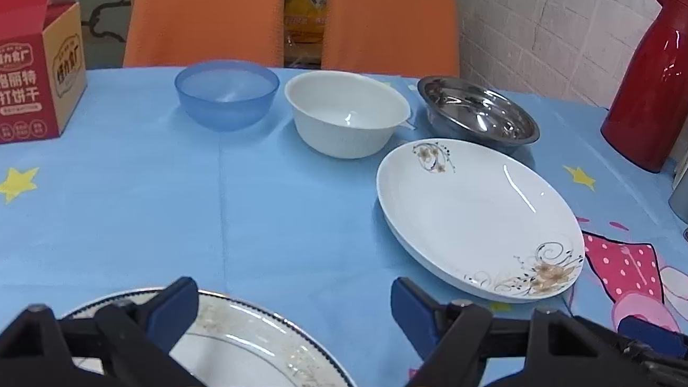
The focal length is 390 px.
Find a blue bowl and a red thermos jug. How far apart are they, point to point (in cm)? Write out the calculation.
Blue bowl: pixel (237, 86), depth ~ 40.7 cm
Red thermos jug: pixel (643, 136), depth ~ 44.6 cm
Gap in the image plane ~ 59.9 cm
Depth gap = 44.6 - 40.7 = 3.9 cm
Total distance = sqrt(gap in the image plane**2 + depth gap**2) = sqrt(59.9**2 + 3.9**2) = 60.0 cm
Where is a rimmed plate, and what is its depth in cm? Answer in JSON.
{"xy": [474, 215], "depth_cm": 31.7}
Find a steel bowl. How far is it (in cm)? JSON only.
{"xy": [465, 110], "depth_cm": 42.7}
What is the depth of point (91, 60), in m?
1.31
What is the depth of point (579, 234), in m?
0.27
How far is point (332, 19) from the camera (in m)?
0.88
